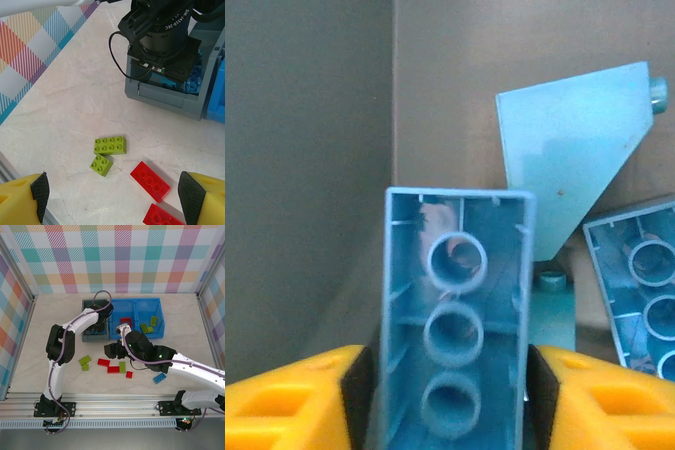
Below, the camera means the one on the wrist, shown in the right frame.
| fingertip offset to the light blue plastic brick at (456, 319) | right by 0.00 m, up by 0.01 m and forward by 0.01 m |
